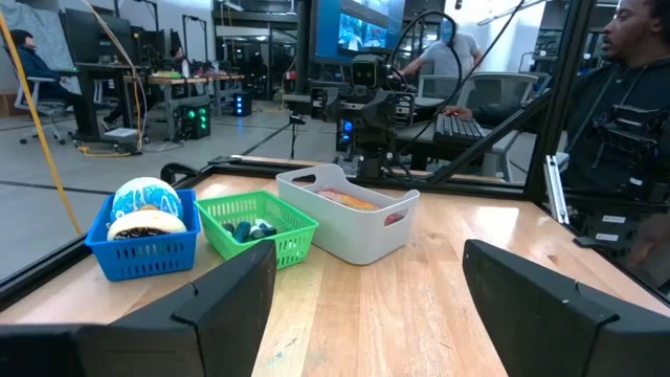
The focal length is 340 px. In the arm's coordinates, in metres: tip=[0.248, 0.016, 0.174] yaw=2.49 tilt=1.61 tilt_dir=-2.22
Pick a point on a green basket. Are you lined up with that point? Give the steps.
Green basket: pixel (257, 204)
Spot straight below the gripper: below the picture
Offset right in the picture: about -0.131 m
Offset up in the picture: about 0.402 m
Picture right, in the arm's axes = (cos(yaw), sin(yaw)) = (cos(2.49), sin(2.49)) = (-0.795, 0.606)
Picture up, in the arm's axes = (-sin(yaw), cos(yaw)) = (-0.606, -0.795)
Move = offset right * picture right + offset up * picture up = -0.131 * (-0.795, 0.606) + 0.402 * (-0.606, -0.795) = (-0.139, -0.399) m
New position = tip + move = (0.248, 0.016) + (-0.139, -0.399) = (0.109, -0.383) m
Distance to move = sqrt((-0.139)^2 + (-0.399)^2) = 0.423 m
Lined up (within 0.02 m)? 0.423 >= 0.02, so no
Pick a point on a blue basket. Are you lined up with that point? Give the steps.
Blue basket: pixel (142, 257)
Spot straight below the gripper: below the picture
Offset right in the picture: about -0.223 m
Offset up in the picture: about 0.240 m
Picture right, in the arm's axes = (cos(yaw), sin(yaw)) = (cos(2.49), sin(2.49)) = (-0.795, 0.606)
Picture up, in the arm's axes = (-sin(yaw), cos(yaw)) = (-0.606, -0.795)
Move = offset right * picture right + offset up * picture up = -0.223 * (-0.795, 0.606) + 0.240 * (-0.606, -0.795) = (0.032, -0.326) m
New position = tip + move = (0.248, 0.016) + (0.032, -0.326) = (0.280, -0.310) m
Distance to move = sqrt(0.032^2 + (-0.326)^2) = 0.328 m
Lined up (within 0.02 m)? 0.328 >= 0.02, so no
